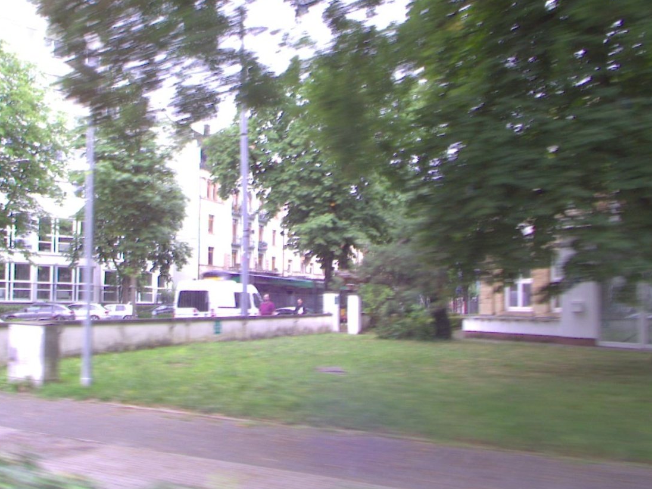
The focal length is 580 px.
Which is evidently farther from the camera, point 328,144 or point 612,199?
point 612,199

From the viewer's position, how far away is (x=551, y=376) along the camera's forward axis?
10983mm

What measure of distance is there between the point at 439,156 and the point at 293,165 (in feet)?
82.3

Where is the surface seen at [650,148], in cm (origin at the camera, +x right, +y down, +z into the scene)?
(554, -158, 1106)

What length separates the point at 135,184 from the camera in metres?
20.5

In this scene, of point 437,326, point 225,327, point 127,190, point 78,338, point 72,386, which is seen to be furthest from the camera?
point 437,326

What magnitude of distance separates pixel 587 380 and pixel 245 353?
715 cm

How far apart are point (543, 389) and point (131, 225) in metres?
14.8

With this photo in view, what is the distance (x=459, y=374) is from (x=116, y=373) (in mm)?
6201

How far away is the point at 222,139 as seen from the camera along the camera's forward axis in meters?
4.02

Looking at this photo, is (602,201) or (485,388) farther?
(602,201)

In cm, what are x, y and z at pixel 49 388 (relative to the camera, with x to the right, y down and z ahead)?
(-409, 205, 814)

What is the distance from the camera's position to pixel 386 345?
1831 centimetres

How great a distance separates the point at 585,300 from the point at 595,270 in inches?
482

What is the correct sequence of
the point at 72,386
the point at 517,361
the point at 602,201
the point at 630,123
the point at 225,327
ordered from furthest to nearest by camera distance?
the point at 225,327
the point at 517,361
the point at 602,201
the point at 630,123
the point at 72,386

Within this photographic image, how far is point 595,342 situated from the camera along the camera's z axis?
20009mm

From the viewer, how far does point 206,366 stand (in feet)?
36.2

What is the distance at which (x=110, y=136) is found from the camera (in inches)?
231

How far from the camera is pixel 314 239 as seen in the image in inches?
1160

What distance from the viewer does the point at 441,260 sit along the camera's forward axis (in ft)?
31.8

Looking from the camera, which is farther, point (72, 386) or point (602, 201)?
point (602, 201)

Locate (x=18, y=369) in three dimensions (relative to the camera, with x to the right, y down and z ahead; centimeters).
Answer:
(-477, 186, 846)

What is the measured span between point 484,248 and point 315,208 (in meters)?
20.5
